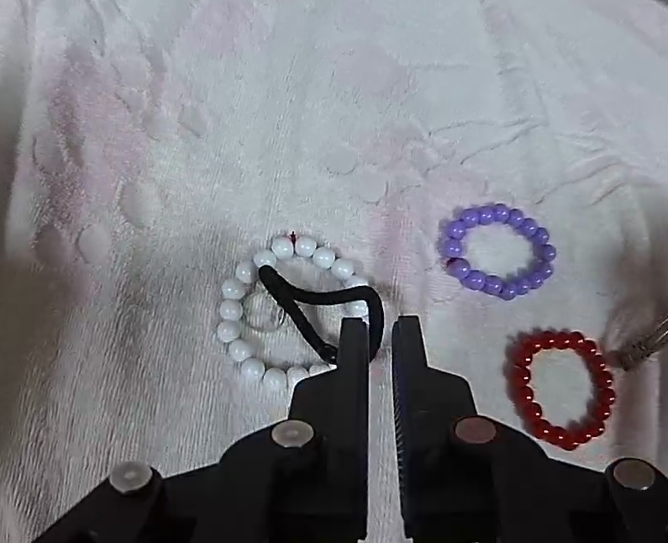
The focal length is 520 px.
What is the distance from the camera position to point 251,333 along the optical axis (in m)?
0.209

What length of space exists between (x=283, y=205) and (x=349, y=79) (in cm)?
8.9

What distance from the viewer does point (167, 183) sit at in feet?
0.712

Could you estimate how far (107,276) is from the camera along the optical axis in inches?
7.70

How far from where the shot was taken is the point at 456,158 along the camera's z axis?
0.869 feet

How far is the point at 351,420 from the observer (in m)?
0.086

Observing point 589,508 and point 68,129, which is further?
point 68,129

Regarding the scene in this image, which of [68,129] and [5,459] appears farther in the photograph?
[68,129]

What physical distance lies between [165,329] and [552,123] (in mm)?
260

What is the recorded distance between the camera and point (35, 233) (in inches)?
7.40

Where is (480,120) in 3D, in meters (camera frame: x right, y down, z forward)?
(0.085, -0.087, 0.284)

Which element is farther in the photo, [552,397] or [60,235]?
[552,397]

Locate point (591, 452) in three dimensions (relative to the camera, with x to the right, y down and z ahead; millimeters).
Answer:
(124, 94, 222)

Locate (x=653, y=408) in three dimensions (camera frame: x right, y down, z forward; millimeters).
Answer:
(175, 83, 243)

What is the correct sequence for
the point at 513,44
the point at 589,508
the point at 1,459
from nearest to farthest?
the point at 589,508 < the point at 1,459 < the point at 513,44

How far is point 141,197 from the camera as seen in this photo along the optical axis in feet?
0.692

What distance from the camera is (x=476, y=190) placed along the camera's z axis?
0.258 m

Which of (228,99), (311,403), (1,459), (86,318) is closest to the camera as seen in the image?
(311,403)

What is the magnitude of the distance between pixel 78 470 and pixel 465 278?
185mm

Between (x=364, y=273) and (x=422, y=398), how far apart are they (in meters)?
0.137

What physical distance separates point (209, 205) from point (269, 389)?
0.082 metres

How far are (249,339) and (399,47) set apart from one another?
198 millimetres

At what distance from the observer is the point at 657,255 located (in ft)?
0.933
